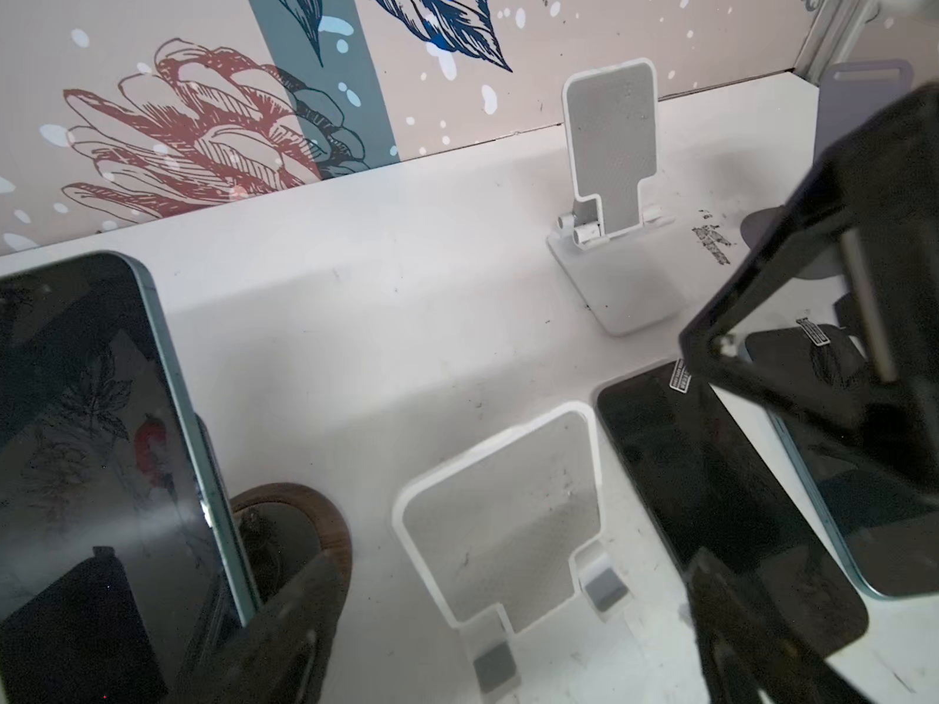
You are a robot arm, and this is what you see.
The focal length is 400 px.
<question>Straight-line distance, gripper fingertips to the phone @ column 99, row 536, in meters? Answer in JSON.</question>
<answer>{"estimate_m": 0.141}</answer>
